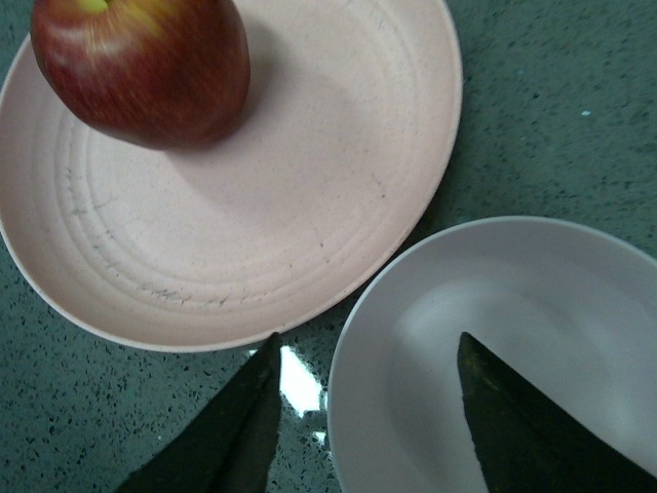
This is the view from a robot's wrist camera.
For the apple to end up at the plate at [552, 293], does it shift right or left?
Right.
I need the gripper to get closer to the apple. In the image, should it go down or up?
Up.
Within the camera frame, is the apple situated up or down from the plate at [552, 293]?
Up.
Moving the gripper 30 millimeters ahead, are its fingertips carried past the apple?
Nope.
